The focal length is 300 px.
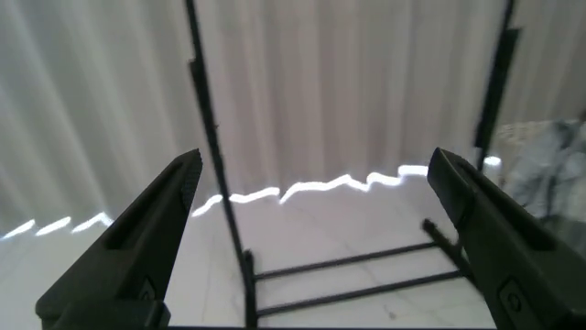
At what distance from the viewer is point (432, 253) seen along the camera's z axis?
1.075m

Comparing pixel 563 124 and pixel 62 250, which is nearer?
pixel 563 124

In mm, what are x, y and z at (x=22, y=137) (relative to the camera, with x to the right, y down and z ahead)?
(-1104, -120, 1197)

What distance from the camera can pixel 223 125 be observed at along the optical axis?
52.75 inches

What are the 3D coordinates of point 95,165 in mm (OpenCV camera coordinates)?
(-875, -4, 1307)

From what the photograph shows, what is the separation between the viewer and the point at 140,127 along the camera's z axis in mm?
1282

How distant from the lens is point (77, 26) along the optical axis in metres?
1.080

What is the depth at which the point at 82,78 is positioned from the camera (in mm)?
1163

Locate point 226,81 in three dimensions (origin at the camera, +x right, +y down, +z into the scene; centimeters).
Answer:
(-27.9, -36.2, 125.9)

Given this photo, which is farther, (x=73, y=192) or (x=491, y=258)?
(x=73, y=192)

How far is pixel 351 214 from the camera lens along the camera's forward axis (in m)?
1.333

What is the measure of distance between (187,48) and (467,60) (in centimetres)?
124.2

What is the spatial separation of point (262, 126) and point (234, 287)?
695 mm

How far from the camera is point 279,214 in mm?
1366

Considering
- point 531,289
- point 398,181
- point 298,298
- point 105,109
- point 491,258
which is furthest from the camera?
point 398,181

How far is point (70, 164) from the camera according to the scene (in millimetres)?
1290

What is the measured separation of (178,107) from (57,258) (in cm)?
79.2

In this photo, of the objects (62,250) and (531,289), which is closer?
(531,289)

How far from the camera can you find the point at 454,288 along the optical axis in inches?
36.96

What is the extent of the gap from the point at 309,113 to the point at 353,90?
224 millimetres

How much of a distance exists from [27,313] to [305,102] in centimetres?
128.5

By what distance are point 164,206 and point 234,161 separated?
1303 mm

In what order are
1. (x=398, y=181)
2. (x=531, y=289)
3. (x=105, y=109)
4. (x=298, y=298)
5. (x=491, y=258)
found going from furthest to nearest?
(x=398, y=181)
(x=105, y=109)
(x=298, y=298)
(x=491, y=258)
(x=531, y=289)
